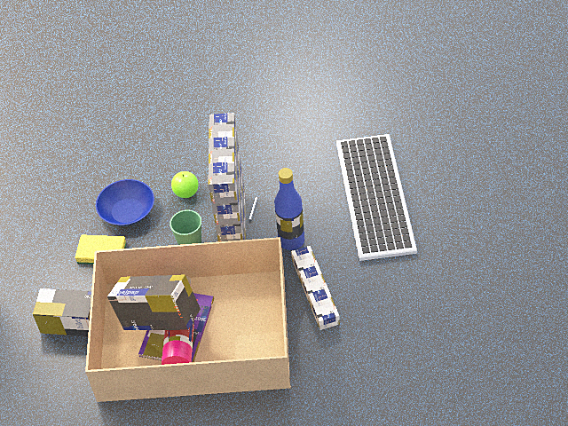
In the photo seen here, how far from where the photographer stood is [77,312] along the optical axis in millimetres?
2328

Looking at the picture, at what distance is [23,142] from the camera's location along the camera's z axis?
2753 mm

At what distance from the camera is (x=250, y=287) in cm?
243.1

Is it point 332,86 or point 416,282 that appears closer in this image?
point 416,282

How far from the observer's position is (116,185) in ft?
8.550

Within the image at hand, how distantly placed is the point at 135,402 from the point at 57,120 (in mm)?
858

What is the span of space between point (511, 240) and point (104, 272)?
908mm

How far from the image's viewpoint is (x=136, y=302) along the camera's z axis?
7.379 feet

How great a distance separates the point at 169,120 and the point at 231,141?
1.592 feet

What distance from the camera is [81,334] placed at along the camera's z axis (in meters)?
2.374

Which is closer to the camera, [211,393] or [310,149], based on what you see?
[211,393]

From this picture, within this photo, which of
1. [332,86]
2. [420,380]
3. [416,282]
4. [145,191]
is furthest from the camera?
[332,86]

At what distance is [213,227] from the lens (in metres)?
2.546

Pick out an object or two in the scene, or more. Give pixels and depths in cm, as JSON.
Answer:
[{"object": "cup", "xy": [186, 227], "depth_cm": 250.4}, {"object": "box", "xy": [63, 311], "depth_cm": 233.2}]

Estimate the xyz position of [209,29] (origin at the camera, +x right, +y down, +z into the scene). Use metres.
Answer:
(-0.202, -0.494, 2.974)

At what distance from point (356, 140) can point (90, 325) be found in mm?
811

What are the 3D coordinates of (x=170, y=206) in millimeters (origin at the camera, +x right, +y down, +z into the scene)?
(-266, -16, 2594)

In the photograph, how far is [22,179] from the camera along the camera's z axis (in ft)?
8.777
